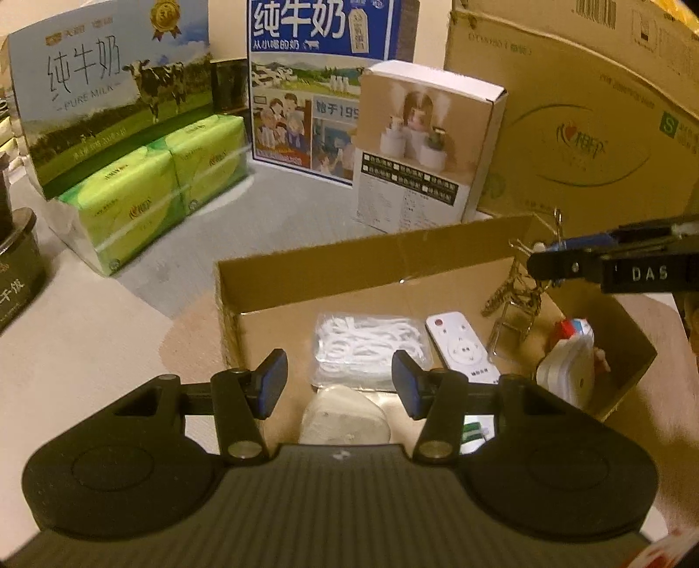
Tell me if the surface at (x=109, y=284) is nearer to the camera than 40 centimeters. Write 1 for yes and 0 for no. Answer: 1
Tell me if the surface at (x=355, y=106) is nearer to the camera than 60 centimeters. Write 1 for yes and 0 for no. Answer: 1
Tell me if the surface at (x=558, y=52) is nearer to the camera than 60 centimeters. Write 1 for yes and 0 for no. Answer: 1
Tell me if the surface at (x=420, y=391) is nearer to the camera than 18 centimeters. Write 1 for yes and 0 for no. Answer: 1
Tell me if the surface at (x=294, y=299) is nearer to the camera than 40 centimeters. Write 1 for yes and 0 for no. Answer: 1
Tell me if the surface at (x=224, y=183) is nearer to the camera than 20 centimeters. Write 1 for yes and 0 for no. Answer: 0
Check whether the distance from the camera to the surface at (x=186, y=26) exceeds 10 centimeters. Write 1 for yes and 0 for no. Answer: 1
